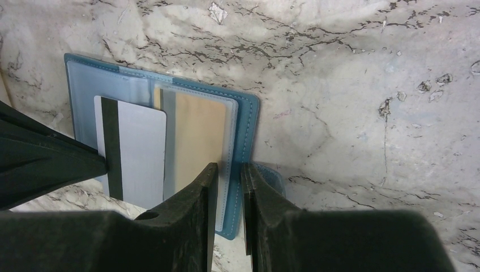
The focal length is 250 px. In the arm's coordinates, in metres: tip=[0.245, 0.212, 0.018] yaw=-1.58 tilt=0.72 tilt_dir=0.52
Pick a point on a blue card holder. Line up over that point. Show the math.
Blue card holder: at (135, 77)
Going straight down, the gripper lands at: (233, 165)
Gap right in the picture ≈ -0.071 m
Gap up in the picture ≈ 0.052 m
Picture right, in the arm's axes = (cos(yaw), sin(yaw)) = (cos(-1.58), sin(-1.58)) = (-0.009, -1.000)
Picture up, in the arm's axes = (-sin(yaw), cos(yaw)) = (1.000, -0.009)
Move = gap right * picture right + gap up * picture up = -0.071 * (-0.009, -1.000) + 0.052 * (1.000, -0.009) = (0.053, 0.071) m
Target = tip + move = (0.245, 0.212) + (0.053, 0.071) = (0.298, 0.283) m
Length of the move = sqrt(0.053^2 + 0.071^2) = 0.089 m
Lined up before the move (within 0.02 m)? 0.089 >= 0.02, so no
